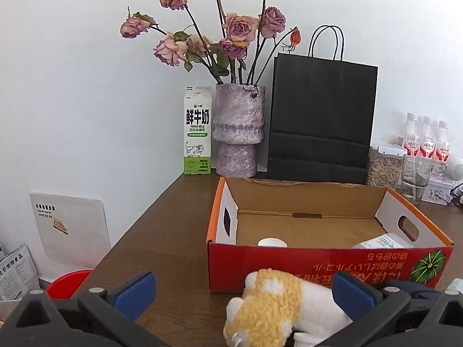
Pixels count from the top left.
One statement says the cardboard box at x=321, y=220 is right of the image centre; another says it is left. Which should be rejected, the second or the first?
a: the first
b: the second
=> b: the second
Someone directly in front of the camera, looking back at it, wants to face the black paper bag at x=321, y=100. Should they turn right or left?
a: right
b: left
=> b: left
